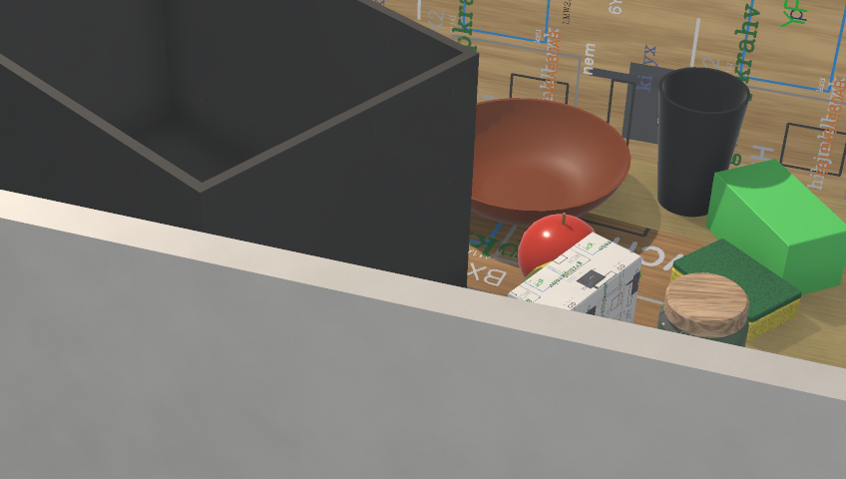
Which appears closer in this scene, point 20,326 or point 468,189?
point 20,326

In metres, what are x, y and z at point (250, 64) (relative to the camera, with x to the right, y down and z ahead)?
(-0.147, -0.150, 1.337)

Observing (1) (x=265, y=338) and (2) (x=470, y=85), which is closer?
(1) (x=265, y=338)

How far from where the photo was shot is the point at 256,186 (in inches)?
40.22

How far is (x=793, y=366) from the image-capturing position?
0.64 m

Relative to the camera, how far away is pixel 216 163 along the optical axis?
140.3 cm

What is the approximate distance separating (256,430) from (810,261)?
2.129 feet

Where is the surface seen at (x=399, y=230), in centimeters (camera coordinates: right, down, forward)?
(-1.7, -0.7, 116.1)

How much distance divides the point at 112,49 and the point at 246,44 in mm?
133

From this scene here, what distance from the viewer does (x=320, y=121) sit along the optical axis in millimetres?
1299

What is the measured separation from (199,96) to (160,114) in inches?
2.27

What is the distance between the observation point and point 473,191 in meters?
1.37

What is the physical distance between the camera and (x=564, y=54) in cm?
177.5

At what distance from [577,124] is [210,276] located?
30.10 inches

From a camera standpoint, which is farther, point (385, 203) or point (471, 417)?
point (385, 203)

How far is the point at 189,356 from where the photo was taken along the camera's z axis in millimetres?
726

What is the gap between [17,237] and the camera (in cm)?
71.5

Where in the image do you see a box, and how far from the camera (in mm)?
[778, 225], 1255 mm
